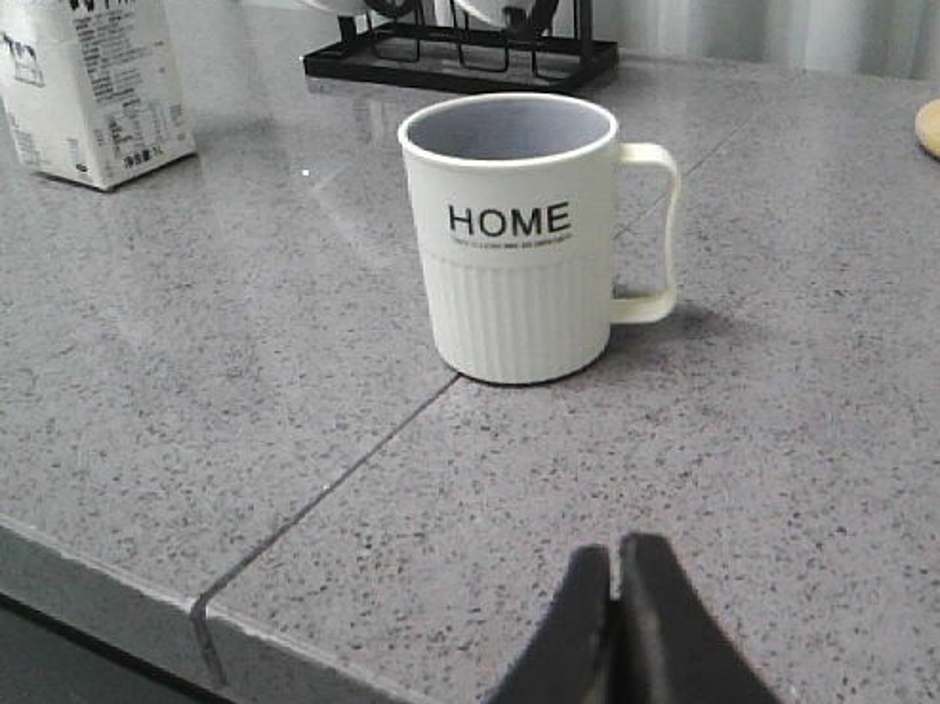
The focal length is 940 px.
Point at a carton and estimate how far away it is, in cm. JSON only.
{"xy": [90, 88], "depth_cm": 52.2}
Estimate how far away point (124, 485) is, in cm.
33.2
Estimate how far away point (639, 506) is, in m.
0.320
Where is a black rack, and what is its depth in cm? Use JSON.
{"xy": [454, 56], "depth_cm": 77.3}
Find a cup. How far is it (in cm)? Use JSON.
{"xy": [510, 170], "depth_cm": 32.4}
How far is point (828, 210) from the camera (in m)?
0.522
